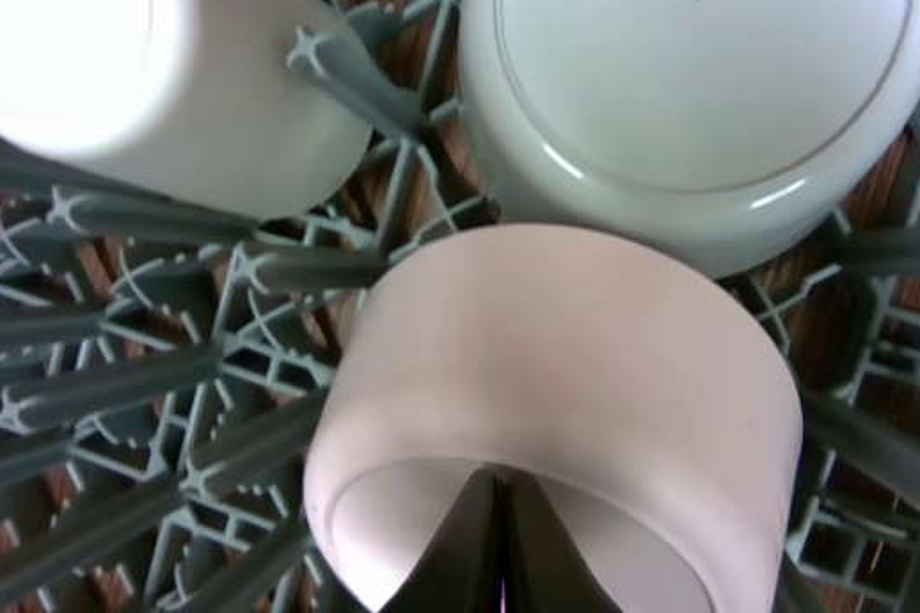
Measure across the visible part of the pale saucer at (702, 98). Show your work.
Physical size: about 9.0 cm
Opposite edges: (469, 126), (901, 126)
Size in pixels = 901 - 469 = 432 px
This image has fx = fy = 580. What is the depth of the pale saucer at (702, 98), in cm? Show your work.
Distance from the camera = focal length * physical size / size in pixels = 580 * 9.0 / 432 = 12.1 cm
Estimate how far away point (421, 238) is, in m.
0.20
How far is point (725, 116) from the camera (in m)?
0.12
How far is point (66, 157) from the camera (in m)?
0.12
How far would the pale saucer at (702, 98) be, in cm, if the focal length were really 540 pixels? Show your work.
Distance from the camera = focal length * physical size / size in pixels = 540 * 9.0 / 432 = 11.2 cm
